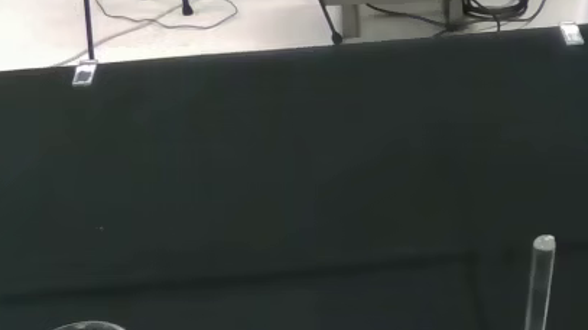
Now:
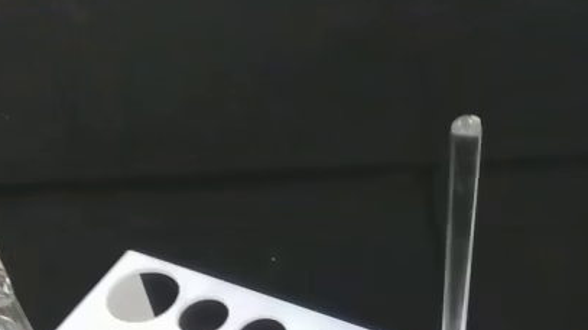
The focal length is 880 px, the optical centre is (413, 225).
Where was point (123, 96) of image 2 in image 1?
[200, 205]
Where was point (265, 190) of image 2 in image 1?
[331, 282]
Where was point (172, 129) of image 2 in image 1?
[245, 232]
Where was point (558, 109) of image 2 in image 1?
[577, 201]
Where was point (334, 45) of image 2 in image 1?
[377, 152]
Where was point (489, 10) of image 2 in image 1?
[509, 116]
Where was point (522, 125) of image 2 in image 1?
[547, 216]
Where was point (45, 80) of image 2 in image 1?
[131, 193]
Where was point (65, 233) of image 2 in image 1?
[164, 327]
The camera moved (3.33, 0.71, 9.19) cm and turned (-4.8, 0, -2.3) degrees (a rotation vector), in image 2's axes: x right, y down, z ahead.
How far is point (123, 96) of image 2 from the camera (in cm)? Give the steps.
Same point in image 1: (200, 205)
Lens distortion: small
Corrected for the turn = (200, 205) rotated by (4.8, 0, 2.3) degrees = (201, 122)
Disparity in x = 201 - 123 = 78 px
Pixels from centre = 201 - 413 = -212 px
Depth = (focal length * move right - pixels from centre * move ahead) / disparity = (880 * 3.33 - (-212) * 9.19) / 78 = (2930.4 - (-1948.28)) / 78 = 4878.68 / 78 = 62.5 cm
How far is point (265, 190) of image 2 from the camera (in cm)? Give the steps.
Same point in image 1: (331, 282)
Lens distortion: small
Corrected for the turn = (331, 282) rotated by (4.8, 0, 2.3) degrees = (330, 205)
Disparity in x = 330 - 265 = 65 px
Pixels from centre = 330 - 413 = -83 px
Depth = (focal length * move right - pixels from centre * move ahead) / disparity = (880 * 3.33 - (-83) * 9.19) / 65 = (2930.4 - (-762.77)) / 65 = 3693.17 / 65 = 56.8 cm
